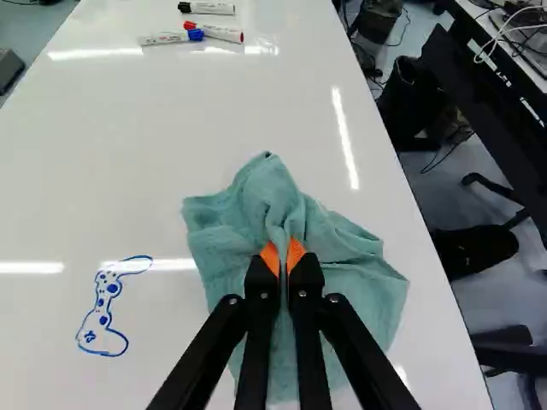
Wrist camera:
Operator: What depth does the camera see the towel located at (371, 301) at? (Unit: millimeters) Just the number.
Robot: 196
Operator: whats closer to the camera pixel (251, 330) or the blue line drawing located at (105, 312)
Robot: pixel (251, 330)
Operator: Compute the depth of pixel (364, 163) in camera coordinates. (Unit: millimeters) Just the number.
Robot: 280
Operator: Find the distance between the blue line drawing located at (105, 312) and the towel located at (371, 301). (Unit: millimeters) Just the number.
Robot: 254
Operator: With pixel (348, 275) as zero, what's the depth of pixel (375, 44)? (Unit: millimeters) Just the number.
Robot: 1349
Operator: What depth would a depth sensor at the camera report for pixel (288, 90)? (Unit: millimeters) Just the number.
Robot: 335
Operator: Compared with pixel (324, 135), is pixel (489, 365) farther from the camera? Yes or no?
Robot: yes
